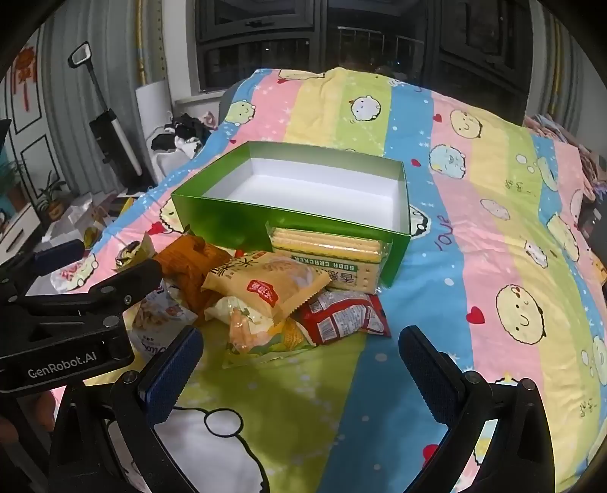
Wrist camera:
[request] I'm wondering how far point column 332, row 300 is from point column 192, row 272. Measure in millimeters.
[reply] 129 mm.
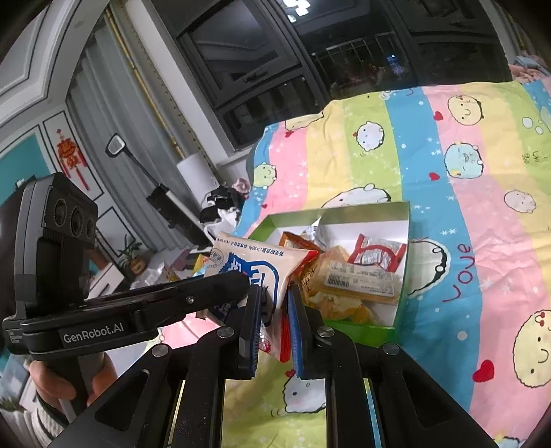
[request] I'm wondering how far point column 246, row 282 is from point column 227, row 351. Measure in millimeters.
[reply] 60 mm.
